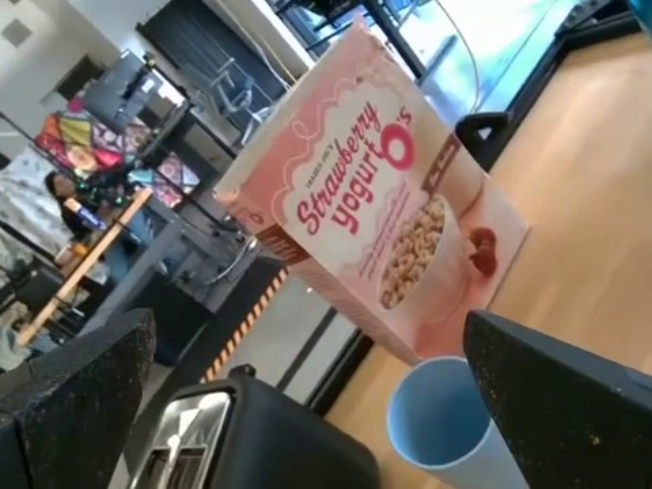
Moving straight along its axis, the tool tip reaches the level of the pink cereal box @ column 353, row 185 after 0.265 meters.
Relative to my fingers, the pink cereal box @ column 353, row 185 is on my right.
